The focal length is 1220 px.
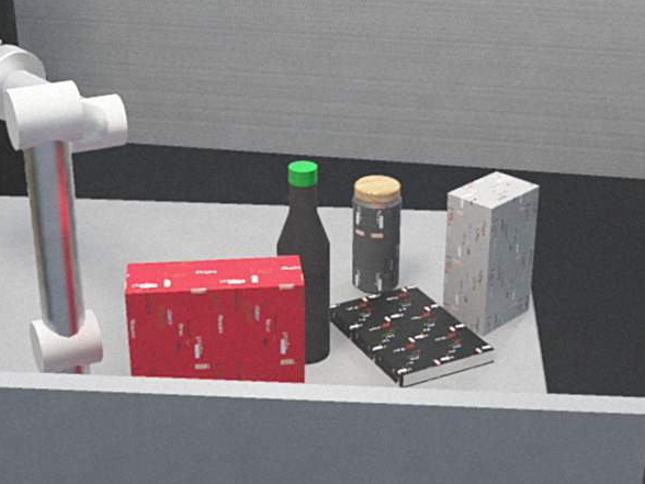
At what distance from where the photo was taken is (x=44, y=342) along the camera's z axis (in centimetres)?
120.7

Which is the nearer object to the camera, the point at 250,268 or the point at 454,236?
the point at 250,268

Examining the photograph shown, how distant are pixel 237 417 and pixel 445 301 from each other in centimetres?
66.8

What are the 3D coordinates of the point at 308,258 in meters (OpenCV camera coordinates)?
(-0.015, 0.018, 1.337)

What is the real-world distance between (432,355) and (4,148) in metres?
1.776

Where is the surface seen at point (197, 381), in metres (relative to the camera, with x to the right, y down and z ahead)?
(-0.087, 0.097, 0.854)

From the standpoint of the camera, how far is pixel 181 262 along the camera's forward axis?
1168 mm

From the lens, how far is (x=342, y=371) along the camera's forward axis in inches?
54.39

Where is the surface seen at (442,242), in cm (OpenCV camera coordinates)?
(16.6, 0.0, 168.9)

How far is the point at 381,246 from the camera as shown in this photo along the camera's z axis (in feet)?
4.968

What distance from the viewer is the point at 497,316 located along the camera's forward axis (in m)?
1.460

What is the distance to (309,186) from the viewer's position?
131.9 cm

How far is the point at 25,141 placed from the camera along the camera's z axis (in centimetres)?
111.0

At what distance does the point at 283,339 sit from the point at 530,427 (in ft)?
1.214

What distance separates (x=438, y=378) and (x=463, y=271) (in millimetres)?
143

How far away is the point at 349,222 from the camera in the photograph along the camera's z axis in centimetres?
174.9

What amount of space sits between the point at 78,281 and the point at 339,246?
54.3cm

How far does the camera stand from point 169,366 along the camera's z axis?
1150 mm

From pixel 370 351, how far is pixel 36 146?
0.471 meters

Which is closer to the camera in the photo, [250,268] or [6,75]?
[250,268]
